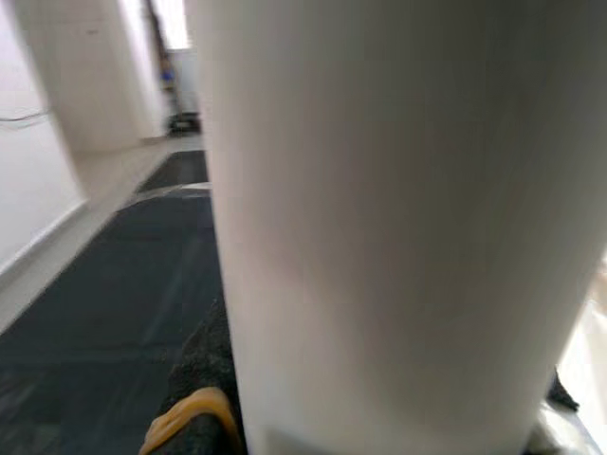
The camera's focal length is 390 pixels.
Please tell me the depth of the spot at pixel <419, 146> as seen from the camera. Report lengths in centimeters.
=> ~4.2 centimeters
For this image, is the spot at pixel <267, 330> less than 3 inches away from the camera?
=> yes
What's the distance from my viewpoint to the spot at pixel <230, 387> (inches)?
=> ~2.6 inches
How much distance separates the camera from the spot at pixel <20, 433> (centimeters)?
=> ~25.7 centimeters
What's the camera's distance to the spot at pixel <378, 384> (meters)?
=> ~0.058 meters
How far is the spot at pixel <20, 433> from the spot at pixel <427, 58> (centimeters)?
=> ~33.6 centimeters
